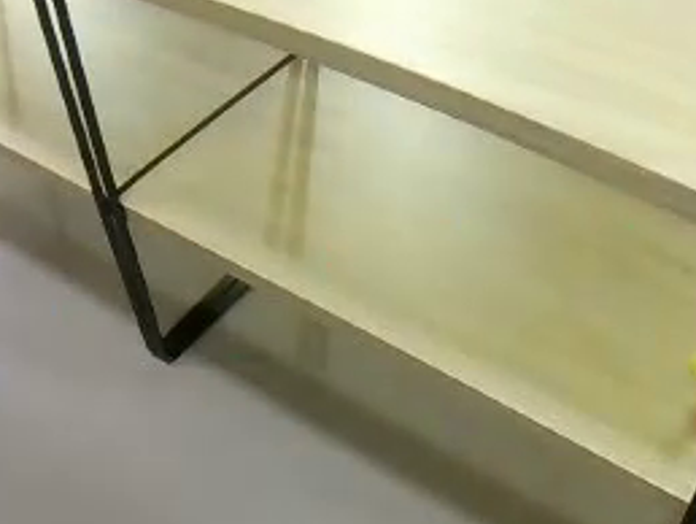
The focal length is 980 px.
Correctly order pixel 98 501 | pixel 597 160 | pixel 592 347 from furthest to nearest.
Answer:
pixel 98 501 → pixel 592 347 → pixel 597 160

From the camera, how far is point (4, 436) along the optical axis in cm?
68.9

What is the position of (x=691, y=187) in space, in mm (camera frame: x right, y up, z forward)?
(121, 28, 331)

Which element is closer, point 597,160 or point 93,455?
point 597,160

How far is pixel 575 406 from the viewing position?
18.94 inches

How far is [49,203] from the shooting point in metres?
0.861

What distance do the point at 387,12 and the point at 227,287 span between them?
39.4 centimetres

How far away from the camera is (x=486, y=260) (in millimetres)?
558

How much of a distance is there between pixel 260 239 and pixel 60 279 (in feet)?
0.939

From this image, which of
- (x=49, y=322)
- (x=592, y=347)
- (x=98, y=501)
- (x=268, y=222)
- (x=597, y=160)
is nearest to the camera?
(x=597, y=160)

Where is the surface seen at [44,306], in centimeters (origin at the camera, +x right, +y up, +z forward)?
(-25.0, -3.2, 77.7)

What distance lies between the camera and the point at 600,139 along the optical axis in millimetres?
352

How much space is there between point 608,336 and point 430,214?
13.6 cm

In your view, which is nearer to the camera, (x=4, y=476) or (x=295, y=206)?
(x=295, y=206)

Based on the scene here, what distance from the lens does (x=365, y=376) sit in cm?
70.7

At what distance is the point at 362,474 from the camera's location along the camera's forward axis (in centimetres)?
65.1

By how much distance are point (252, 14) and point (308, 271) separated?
0.178 m

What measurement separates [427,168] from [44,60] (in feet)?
1.083

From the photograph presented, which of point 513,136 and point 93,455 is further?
point 93,455

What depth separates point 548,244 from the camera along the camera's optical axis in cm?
56.4

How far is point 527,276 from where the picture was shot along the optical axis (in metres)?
0.547

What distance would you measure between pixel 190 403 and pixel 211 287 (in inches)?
4.34

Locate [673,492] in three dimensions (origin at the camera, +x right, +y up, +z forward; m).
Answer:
(0.156, -0.109, 0.441)
